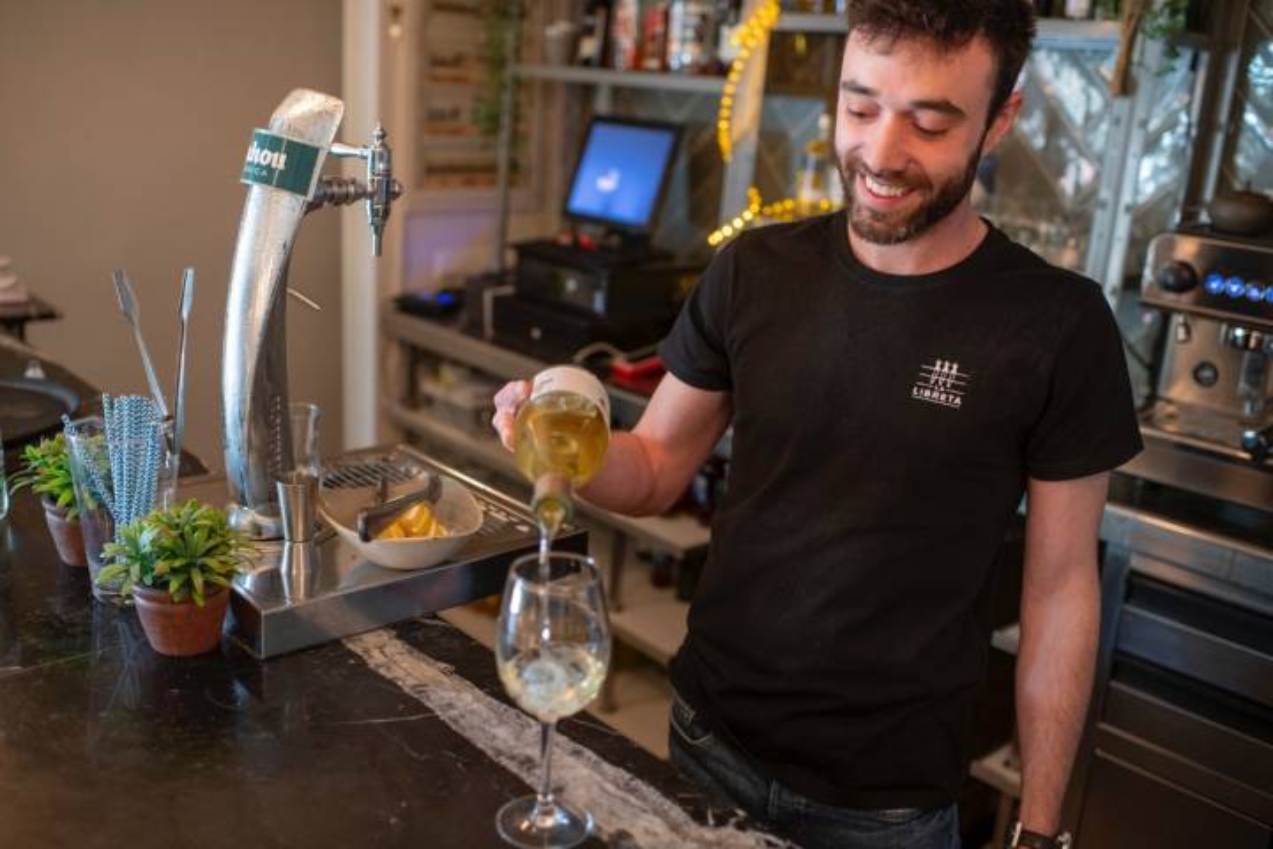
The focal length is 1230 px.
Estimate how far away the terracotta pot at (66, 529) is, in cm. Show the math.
Opposite edges: (52, 502), (73, 567)
True span ~ 8.4 cm
Span in pixels = sqrt((73 - 52)**2 + (567 - 502)**2) = 68 px
Depth = focal length * true span / span in pixels = 1230 * 8.4 / 68 = 151.9 cm
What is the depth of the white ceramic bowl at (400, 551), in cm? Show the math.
Opposite edges: (331, 528), (483, 508)
True span ~ 19.2 cm
Span in pixels = sqrt((483 - 331)**2 + (528 - 508)**2) = 153 px
Depth = focal length * true span / span in pixels = 1230 * 19.2 / 153 = 154.4 cm
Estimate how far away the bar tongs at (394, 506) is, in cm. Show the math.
Opposite edges: (357, 531), (441, 482)
True span ~ 12.1 cm
Span in pixels = sqrt((441 - 357)**2 + (531 - 482)**2) = 97 px
Depth = focal length * true span / span in pixels = 1230 * 12.1 / 97 = 153.4 cm
